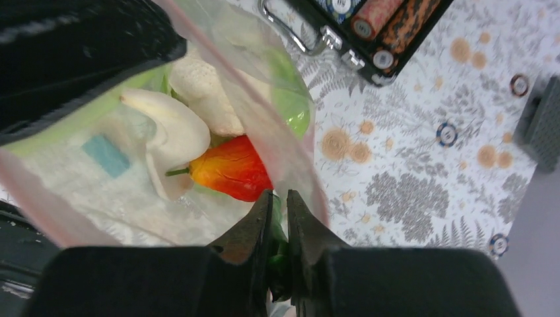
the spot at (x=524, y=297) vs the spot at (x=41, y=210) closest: the spot at (x=41, y=210)
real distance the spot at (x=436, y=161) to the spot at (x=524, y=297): 275 millimetres
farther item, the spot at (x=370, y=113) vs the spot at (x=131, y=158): the spot at (x=370, y=113)
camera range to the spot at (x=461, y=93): 459 millimetres
